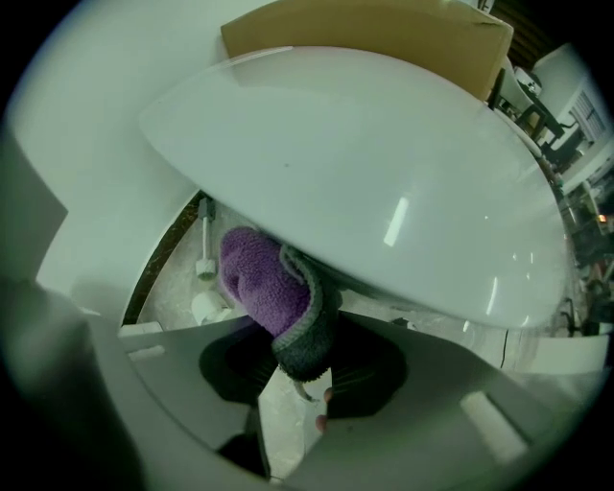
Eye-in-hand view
How far back from the lens is the spot at pixel (197, 252)? Reply in plain English.
=> In camera coordinates, the spot at pixel (197, 252) has a depth of 58.5 centimeters.
Estimate how far from the lens the spot at pixel (189, 277) is. Reply in plain English.
=> Along the camera's viewing axis, the spot at pixel (189, 277) is 54.6 centimeters out.
What's the camera's distance to the spot at pixel (291, 318)? Reply in plain English.
=> From the lens, the spot at pixel (291, 318) is about 6.5 centimeters away.
What is the distance between the camera and the spot at pixel (206, 258)? Reply in plain English.
=> The spot at pixel (206, 258) has a depth from the camera of 52.3 centimeters.
Could you check which is nearer to the camera, the spot at pixel (194, 315) or the spot at pixel (189, 292)? Reply in plain English.
=> In the comparison between the spot at pixel (194, 315) and the spot at pixel (189, 292), the closer to the camera is the spot at pixel (194, 315).
How far would I have to move to get from the spot at pixel (194, 315) to the spot at pixel (206, 258) in a straight line? Reply in plain English.
=> Going straight from the spot at pixel (194, 315) to the spot at pixel (206, 258) covers 22.8 centimeters.
Roughly how far is the spot at pixel (204, 256) from the spot at pixel (291, 318) in the actual scene? Reply in plain English.
=> The distance of the spot at pixel (204, 256) from the spot at pixel (291, 318) is about 61.2 centimeters.
From where this photo was taken, how far away is the spot at pixel (204, 256)? Reply in plain English.
=> The camera is separated from the spot at pixel (204, 256) by 52.2 centimeters.
